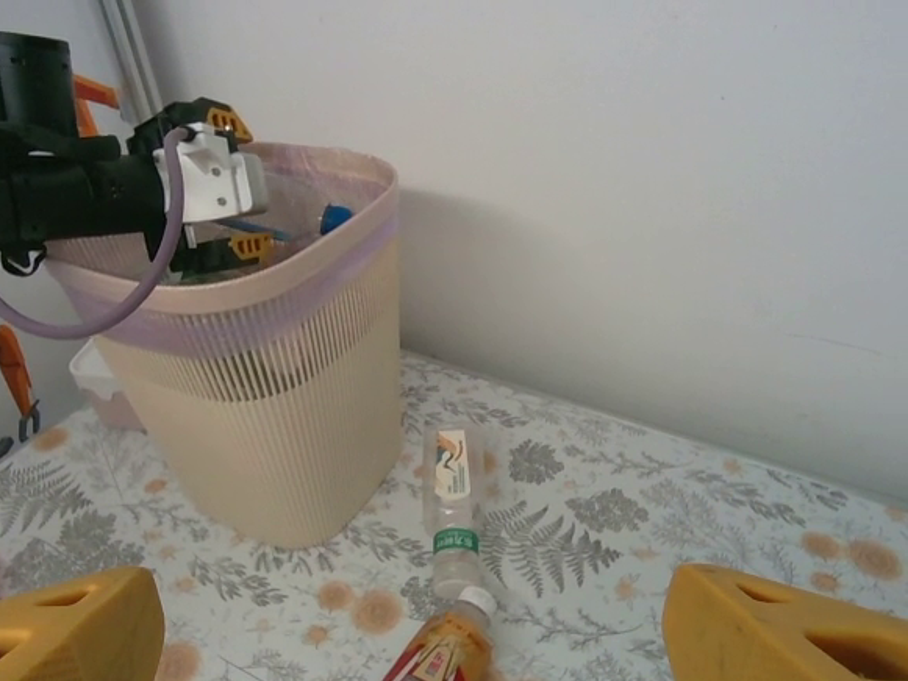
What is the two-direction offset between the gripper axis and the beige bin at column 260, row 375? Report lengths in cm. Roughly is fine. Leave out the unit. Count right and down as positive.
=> (-11, 12)
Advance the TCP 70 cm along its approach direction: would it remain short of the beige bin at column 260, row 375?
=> no
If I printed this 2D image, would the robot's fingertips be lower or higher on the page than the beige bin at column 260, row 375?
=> lower
